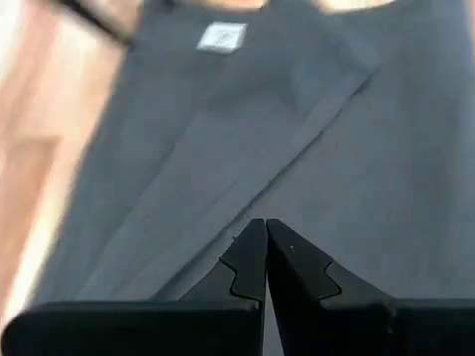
What width must the gripper clear to close on the small white label at 222,38, in cm? Leave out the unit.
3.0

what's the real distance the small white label at 222,38 to the cloth at 312,129
I need it in cm. Leave out the unit.
9.8

Camera-to-cloth at 312,129 range, in cm? Leave out the unit.
18.8

Estimate depth: the small white label at 222,38. I need it in cm. Leave out the unit.
22.7

